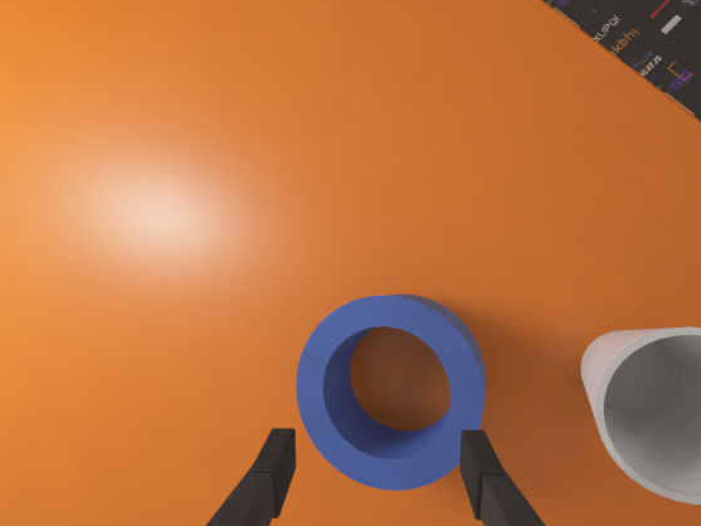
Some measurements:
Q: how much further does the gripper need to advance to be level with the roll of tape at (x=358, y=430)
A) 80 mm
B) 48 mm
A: A) 80 mm
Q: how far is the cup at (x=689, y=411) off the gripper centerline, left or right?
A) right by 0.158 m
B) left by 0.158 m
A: A) right by 0.158 m
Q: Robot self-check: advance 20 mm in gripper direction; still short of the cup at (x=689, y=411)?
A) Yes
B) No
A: A) Yes
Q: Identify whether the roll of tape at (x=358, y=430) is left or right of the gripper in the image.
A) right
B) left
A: B) left
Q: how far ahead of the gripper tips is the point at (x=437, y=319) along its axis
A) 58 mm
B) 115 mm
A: A) 58 mm
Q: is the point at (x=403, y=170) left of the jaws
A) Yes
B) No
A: B) No
